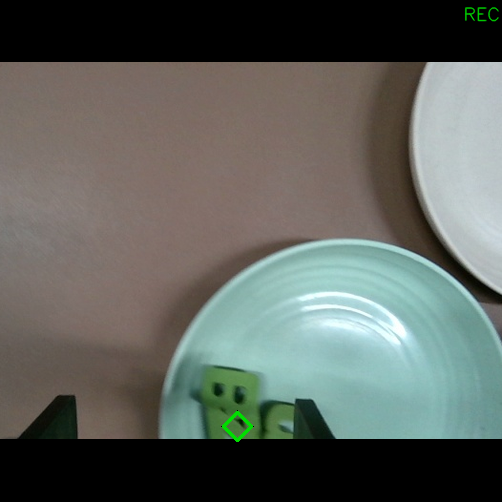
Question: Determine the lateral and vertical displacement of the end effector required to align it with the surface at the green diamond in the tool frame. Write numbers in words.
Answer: Twenty-six millimetres to the right, twenty-six millimetres down

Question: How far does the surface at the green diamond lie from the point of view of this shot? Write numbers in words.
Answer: Two hundred eight millimetres

